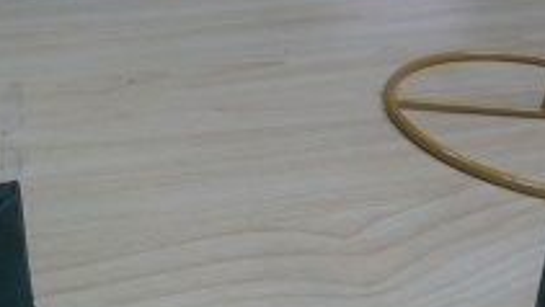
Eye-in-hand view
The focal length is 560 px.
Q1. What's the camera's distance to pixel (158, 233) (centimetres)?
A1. 20.3cm.

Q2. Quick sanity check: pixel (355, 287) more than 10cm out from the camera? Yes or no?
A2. Yes.

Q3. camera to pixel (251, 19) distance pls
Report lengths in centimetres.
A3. 41.8cm.

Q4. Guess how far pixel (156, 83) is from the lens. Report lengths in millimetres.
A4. 315mm.

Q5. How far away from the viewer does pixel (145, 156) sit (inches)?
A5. 9.8in.

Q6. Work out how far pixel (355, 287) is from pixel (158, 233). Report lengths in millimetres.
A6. 73mm.

